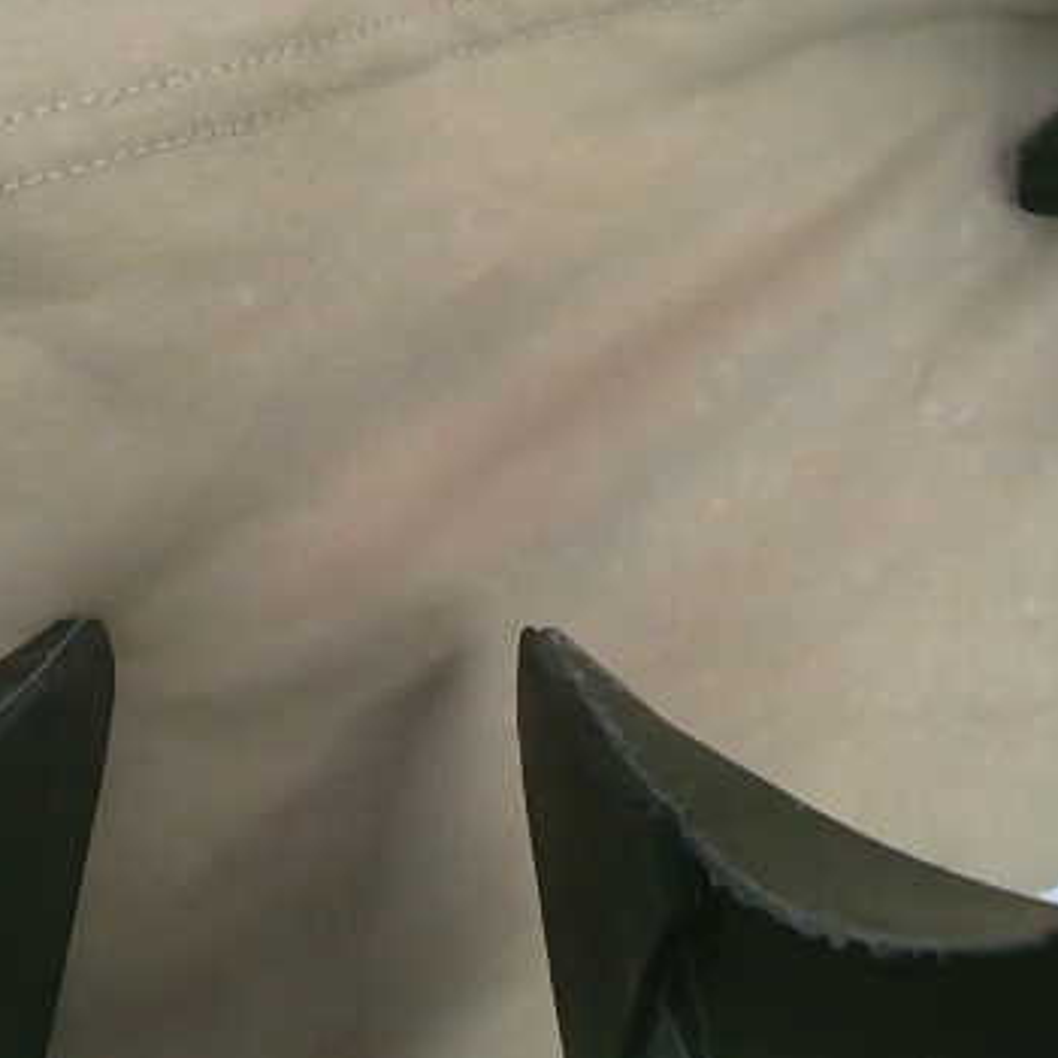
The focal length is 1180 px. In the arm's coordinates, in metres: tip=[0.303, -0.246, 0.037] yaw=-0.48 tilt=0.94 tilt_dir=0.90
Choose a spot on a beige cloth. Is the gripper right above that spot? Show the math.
Beige cloth: at (318, 207)
Spot straight below the gripper: (289, 646)
Error right in the picture ≈ 0.002 m
Error up in the picture ≈ 0.059 m
Picture right, in the arm's axes = (cos(yaw), sin(yaw)) = (cos(-0.48), sin(-0.48)) = (0.887, -0.462)
Picture up, in the arm's axes = (-sin(yaw), cos(yaw)) = (0.462, 0.887)
Move = error right * picture right + error up * picture up = 0.002 * (0.887, -0.462) + 0.059 * (0.462, 0.887) = (0.029, 0.051) m
New position = tip + move = (0.303, -0.246) + (0.029, 0.051) = (0.332, -0.195) m
Length of the move = sqrt(0.029^2 + 0.051^2) = 0.059 m
Lined up (within 0.02 m)? 0.059 >= 0.02, so no
